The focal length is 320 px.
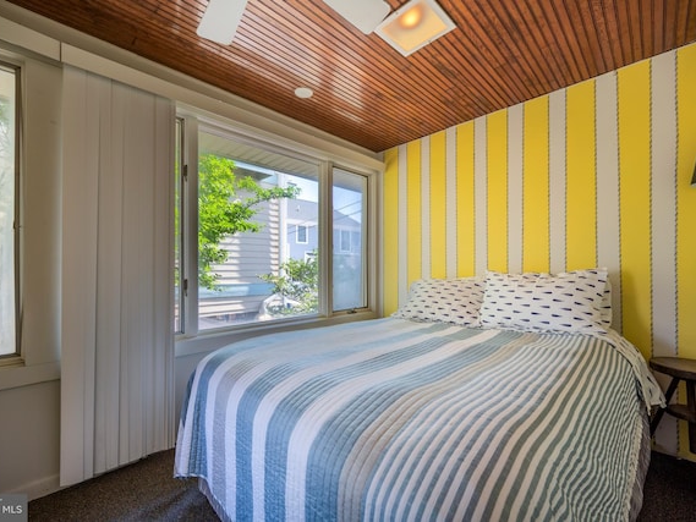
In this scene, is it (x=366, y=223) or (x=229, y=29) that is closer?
(x=229, y=29)

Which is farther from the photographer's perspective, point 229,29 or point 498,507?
point 229,29

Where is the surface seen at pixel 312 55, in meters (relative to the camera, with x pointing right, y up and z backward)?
(-0.22, 1.22, -1.89)

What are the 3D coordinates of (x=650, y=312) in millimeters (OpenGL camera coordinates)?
(1840, -314, -2050)

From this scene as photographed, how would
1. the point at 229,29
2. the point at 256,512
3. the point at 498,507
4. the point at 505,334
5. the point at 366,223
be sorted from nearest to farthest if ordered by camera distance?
the point at 498,507 < the point at 256,512 < the point at 229,29 < the point at 505,334 < the point at 366,223

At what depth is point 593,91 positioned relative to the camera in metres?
2.26

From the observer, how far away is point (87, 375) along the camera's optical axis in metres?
1.56

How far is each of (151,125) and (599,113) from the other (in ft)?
9.46

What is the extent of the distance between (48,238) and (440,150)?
9.62ft

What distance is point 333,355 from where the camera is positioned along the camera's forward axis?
55.9 inches

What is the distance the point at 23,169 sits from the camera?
1.50 m

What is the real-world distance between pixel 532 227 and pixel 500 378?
5.64 feet

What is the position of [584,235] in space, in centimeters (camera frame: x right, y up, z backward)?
(162, 18, -229)

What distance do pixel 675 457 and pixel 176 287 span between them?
3.18 m

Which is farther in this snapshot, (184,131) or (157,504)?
(184,131)

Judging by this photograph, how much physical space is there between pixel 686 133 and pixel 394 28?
1.82 meters

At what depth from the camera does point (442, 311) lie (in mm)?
2442

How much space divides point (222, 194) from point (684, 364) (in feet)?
9.68

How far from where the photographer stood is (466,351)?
1.57 meters

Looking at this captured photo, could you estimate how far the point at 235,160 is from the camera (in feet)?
8.03

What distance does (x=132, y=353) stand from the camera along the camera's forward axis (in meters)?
1.73

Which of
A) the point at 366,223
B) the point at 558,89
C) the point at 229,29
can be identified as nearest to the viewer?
the point at 229,29

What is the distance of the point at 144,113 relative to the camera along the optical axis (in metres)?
1.81
